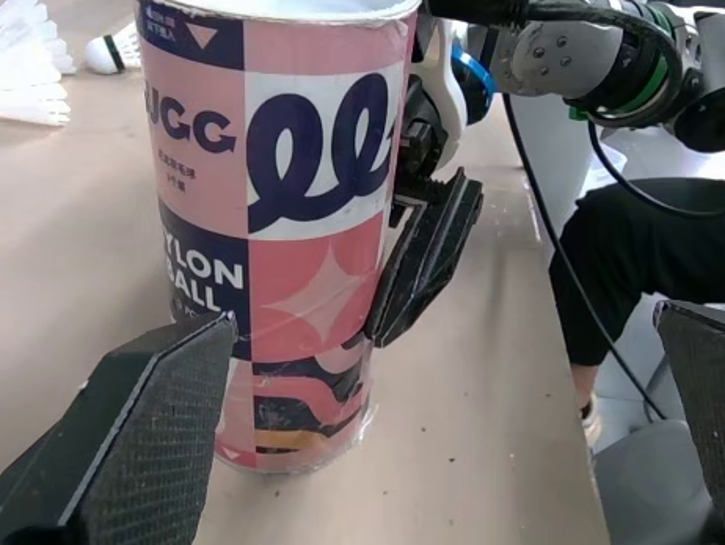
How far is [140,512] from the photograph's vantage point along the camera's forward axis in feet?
0.228

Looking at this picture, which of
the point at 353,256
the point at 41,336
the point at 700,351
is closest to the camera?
the point at 700,351

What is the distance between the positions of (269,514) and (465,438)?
0.074 metres

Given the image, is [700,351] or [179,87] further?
[179,87]

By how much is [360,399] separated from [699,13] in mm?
298

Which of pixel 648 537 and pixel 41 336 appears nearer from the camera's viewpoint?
pixel 41 336

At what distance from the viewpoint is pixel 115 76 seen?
1.521 ft

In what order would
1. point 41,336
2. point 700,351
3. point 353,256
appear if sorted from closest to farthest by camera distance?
point 700,351 → point 353,256 → point 41,336

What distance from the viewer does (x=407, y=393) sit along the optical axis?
0.239 meters

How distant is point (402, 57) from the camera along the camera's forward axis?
149 mm

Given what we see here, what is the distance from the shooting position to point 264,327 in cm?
16.9

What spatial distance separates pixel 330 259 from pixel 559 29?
0.680ft

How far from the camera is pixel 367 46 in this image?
0.135m

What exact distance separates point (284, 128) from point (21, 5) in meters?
0.378

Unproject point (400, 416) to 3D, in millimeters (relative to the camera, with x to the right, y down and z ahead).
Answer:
(15, 54, 229)

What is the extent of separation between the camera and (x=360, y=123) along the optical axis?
0.145 meters

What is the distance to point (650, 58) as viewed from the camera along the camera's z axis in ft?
1.019

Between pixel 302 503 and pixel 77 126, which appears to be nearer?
pixel 302 503

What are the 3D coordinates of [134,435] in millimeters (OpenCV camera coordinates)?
(-25, 18, 69)

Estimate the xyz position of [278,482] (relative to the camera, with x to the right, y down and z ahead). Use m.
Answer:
(-0.027, 0.068, 0.203)

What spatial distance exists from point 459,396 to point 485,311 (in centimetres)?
5.7

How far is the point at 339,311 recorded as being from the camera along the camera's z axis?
0.176 meters

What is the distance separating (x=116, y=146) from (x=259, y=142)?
27.1 centimetres
